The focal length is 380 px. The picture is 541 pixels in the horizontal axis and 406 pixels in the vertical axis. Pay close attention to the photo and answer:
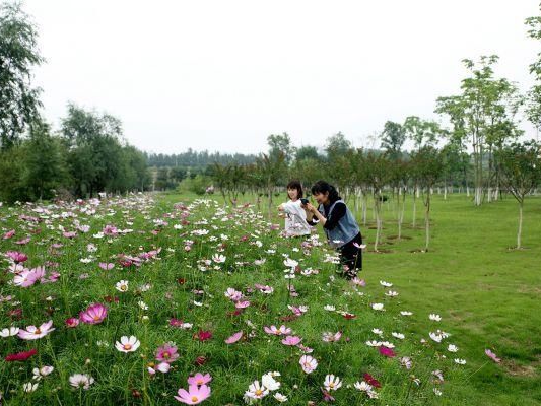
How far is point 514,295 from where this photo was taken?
9.37 metres

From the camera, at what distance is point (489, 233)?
20605 mm

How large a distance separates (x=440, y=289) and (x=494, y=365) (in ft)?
13.8

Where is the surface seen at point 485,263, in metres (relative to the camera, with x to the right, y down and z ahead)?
(8.18, 2.29, 13.97)

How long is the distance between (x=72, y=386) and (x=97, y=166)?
46402 millimetres

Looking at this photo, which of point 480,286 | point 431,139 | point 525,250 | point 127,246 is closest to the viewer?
point 127,246

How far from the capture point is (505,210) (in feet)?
105

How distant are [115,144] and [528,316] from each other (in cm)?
4696

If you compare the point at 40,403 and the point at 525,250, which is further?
the point at 525,250

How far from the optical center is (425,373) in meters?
2.61

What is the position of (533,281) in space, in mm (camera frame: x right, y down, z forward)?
(7894, 2362, 10993)

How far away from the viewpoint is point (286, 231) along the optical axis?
6357 millimetres

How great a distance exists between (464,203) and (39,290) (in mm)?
46528

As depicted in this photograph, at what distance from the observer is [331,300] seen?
11.9 ft

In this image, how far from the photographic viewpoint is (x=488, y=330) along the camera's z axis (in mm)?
7220

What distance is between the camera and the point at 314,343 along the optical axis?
104 inches

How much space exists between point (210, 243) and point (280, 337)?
2779 mm

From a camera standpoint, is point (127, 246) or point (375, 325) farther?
point (127, 246)

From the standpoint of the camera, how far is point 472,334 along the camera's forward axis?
701 centimetres

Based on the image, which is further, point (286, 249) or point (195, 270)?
point (286, 249)

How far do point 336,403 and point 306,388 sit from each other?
0.63 ft

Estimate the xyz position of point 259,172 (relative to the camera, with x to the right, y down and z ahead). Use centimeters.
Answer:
(-80, -225, 2734)

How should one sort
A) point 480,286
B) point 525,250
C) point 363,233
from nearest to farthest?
point 480,286
point 525,250
point 363,233
